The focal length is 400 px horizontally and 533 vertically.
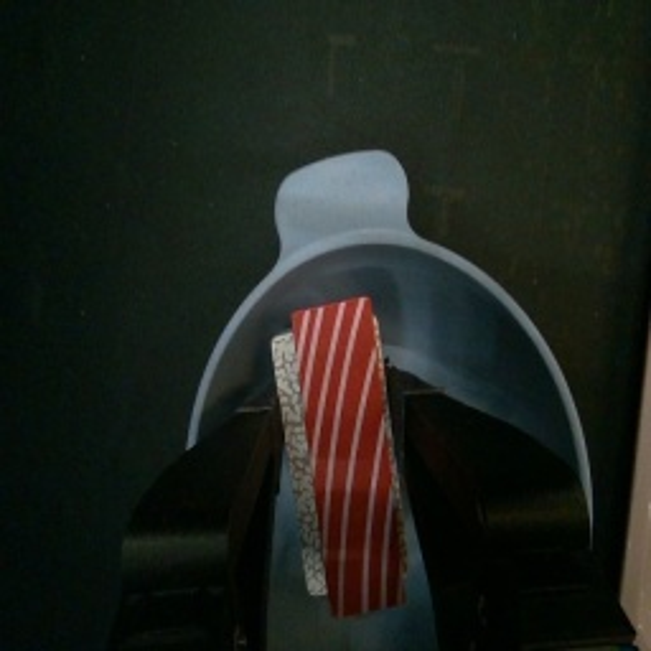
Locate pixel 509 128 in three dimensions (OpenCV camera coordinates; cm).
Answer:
(7.8, -6.4, 16.8)

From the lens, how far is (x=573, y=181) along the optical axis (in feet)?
0.542

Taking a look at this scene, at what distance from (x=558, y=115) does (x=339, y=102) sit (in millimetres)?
92

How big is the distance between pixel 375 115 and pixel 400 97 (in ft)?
0.040

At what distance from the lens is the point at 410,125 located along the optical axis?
17.2 cm

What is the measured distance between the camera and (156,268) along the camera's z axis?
0.638 ft

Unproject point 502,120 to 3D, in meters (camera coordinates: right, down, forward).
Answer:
(0.075, -0.066, 0.168)

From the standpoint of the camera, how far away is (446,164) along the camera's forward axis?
0.170m

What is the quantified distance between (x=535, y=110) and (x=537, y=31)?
2.4 cm

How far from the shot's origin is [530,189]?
6.61 inches

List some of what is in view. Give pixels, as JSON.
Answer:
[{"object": "salmon sushi", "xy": [344, 420]}, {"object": "small grey-blue bowl", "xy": [497, 334]}]

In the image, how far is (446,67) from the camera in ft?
0.561

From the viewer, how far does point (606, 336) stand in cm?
16.7

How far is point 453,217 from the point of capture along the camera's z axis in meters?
0.171

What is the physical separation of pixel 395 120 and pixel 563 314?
0.312 feet
